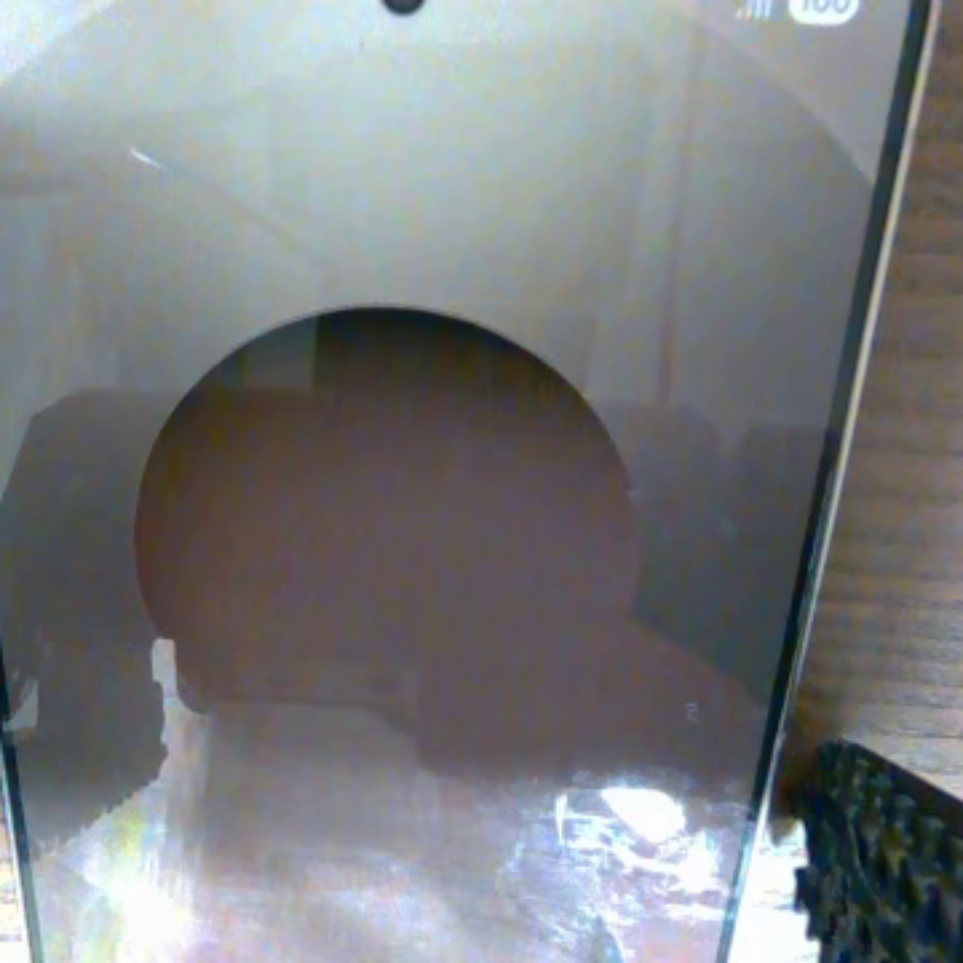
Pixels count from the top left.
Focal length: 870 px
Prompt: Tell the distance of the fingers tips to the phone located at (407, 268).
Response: 5.7 cm

